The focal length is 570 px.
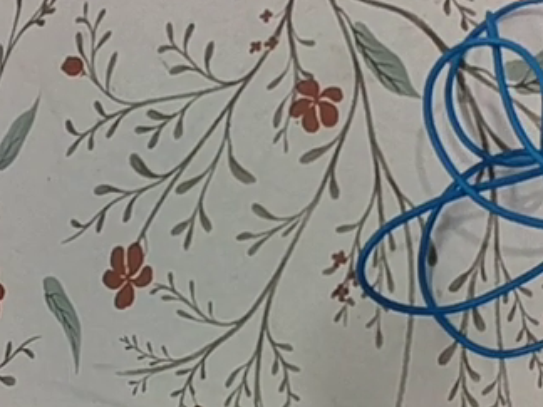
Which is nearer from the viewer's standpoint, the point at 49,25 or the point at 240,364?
the point at 240,364

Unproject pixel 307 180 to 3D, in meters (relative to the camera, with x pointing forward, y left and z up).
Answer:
(0.151, -0.010, 0.006)

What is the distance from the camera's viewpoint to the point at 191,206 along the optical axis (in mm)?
162

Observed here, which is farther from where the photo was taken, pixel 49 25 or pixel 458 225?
pixel 49 25

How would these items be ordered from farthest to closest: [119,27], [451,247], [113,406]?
[119,27]
[113,406]
[451,247]

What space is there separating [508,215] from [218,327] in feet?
0.27

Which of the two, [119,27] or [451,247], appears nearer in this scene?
[451,247]

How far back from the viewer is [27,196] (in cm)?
18.6

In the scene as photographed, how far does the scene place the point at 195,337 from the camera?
154mm

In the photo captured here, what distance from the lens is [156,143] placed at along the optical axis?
17.0cm

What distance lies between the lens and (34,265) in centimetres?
18.0

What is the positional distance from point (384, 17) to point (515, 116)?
4.6 centimetres

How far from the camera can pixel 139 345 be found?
0.525 ft

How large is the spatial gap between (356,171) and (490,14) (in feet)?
0.18

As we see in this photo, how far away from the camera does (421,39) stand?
14.7 cm

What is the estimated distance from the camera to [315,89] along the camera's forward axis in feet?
0.51

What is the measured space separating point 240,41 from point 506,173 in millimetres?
85

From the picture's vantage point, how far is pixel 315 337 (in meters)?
0.14

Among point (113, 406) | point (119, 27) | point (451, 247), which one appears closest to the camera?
point (451, 247)

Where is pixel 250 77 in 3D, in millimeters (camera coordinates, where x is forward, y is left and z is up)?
(163, 6, 36)

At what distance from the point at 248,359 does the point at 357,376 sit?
30 mm

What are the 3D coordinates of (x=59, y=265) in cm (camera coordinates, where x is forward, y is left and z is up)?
(17.6, 6.9, -1.9)

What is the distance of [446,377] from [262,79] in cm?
9.5
